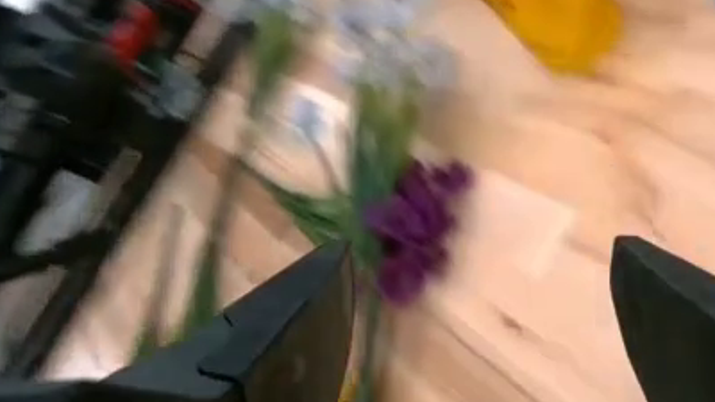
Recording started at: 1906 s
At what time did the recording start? 1906 s
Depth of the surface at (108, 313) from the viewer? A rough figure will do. 643 mm
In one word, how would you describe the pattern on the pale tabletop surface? Woodgrain
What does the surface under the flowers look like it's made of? Light-coloured wood
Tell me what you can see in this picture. It's a blurry view past the dark jaws of my gripper, showing purple and pale flowers with green stems on a light surface, a yellow object near the top and dark equipment on the left.
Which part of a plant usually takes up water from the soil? The roots
